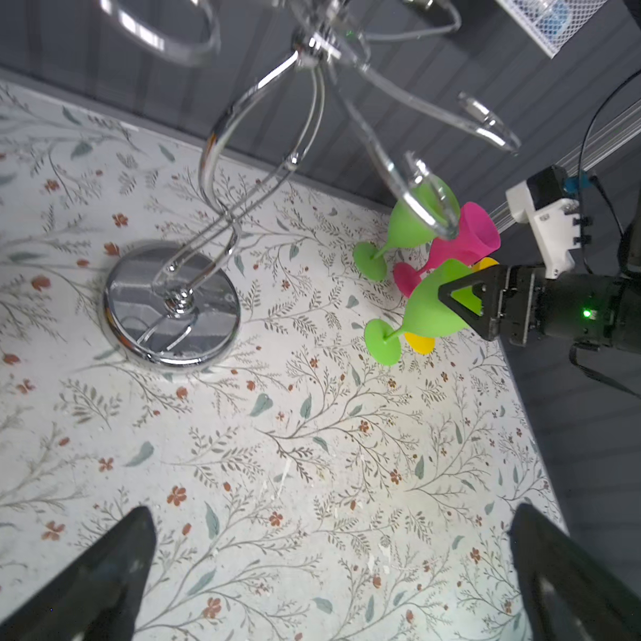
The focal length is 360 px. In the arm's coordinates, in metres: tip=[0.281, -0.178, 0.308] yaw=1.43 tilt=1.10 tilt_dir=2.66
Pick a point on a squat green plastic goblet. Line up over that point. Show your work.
Squat green plastic goblet: pixel (429, 319)
Spot straight below the gripper: (138, 544)
Error right in the image ≈ 0.266 m
Error up in the image ≈ 0.232 m
Image right, in the arm's axes = (cos(yaw), sin(yaw)) = (cos(1.43), sin(1.43)) = (0.140, 0.990)
Image up, in the arm's axes = (-sin(yaw), cos(yaw)) = (-0.990, 0.140)
Move = error right × image right + error up × image up = 0.266 × (0.140, 0.990) + 0.232 × (-0.990, 0.140) = (-0.192, 0.296) m
Target = tip + move = (0.281, -0.178) + (-0.192, 0.296) = (0.089, 0.118) m
Length of the move = √((-0.192)² + 0.296²) = 0.353 m
Already lined up (within 0.02 m)? 0.353 ≥ 0.02, so no
